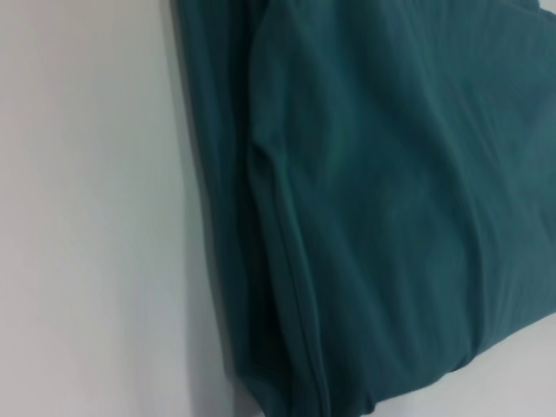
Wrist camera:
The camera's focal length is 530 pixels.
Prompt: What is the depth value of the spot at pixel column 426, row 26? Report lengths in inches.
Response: Roughly 10.9 in.

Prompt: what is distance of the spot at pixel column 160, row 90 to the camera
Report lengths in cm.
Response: Roughly 17.6 cm.

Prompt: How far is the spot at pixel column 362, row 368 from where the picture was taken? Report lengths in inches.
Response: Roughly 7.0 in.

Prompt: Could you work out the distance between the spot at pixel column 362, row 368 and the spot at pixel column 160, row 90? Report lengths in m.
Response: Roughly 0.115 m.

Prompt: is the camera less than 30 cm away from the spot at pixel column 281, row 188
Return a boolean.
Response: True

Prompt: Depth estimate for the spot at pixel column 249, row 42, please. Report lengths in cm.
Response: Roughly 20.0 cm.

